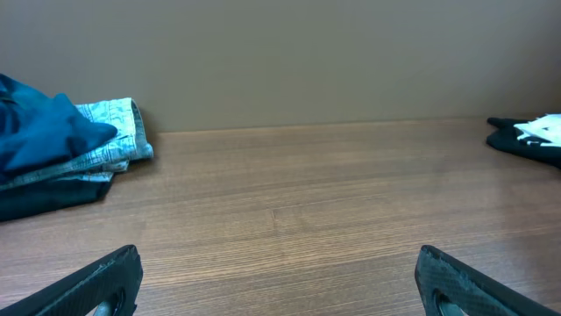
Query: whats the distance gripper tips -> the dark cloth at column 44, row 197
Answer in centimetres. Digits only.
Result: 40.4
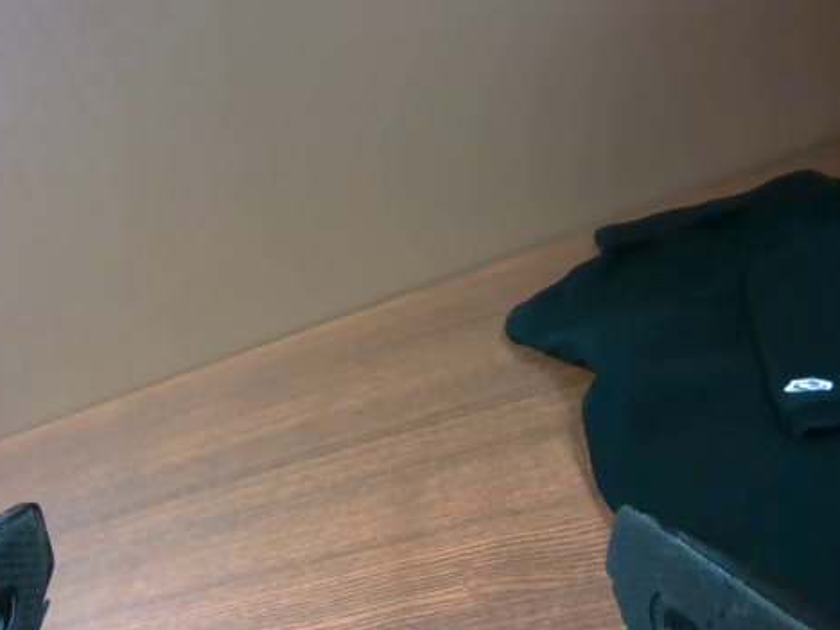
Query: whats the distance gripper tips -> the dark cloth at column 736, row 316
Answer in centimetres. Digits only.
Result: 37.6
